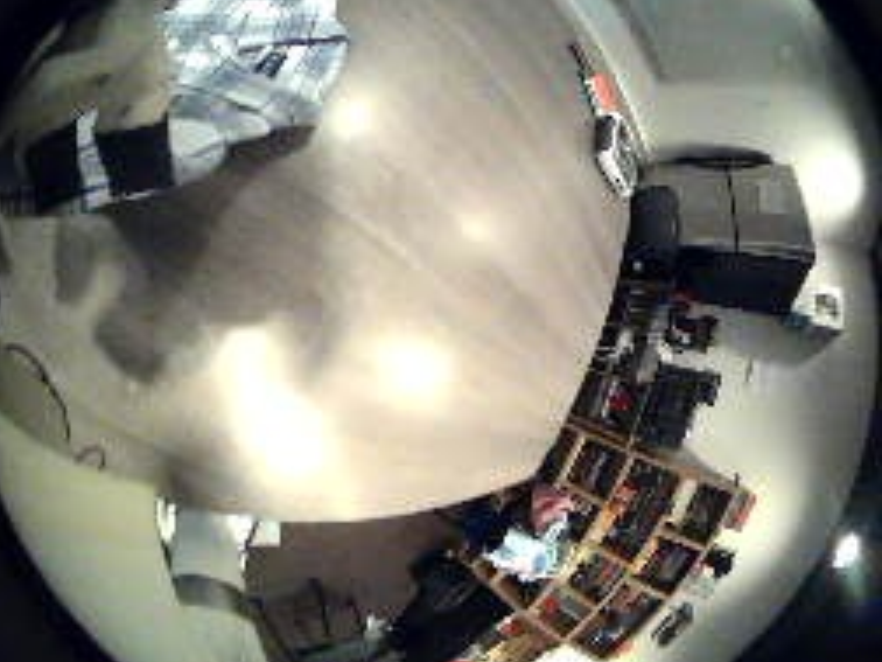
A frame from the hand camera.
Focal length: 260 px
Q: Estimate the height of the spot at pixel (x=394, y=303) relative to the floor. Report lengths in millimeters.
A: 0
